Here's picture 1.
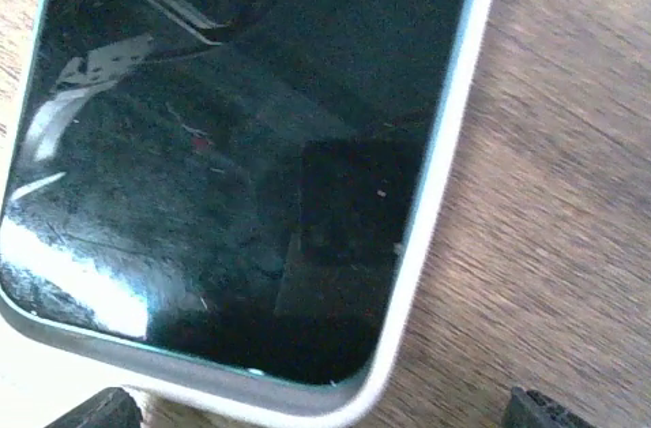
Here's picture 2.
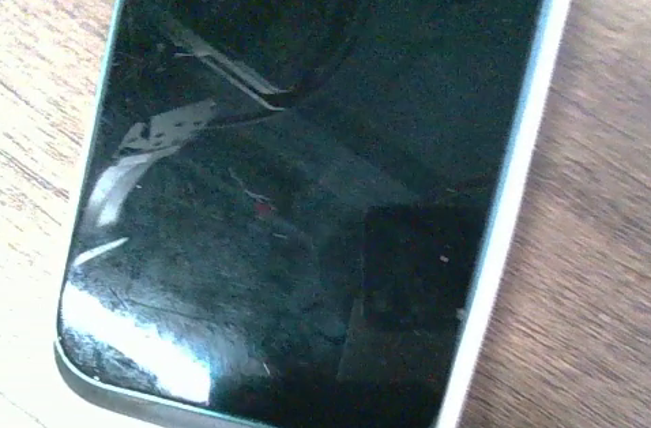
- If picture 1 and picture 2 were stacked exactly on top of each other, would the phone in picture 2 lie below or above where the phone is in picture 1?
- Below
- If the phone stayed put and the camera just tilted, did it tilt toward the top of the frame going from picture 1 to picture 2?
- Yes
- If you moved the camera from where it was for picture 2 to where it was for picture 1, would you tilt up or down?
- Down
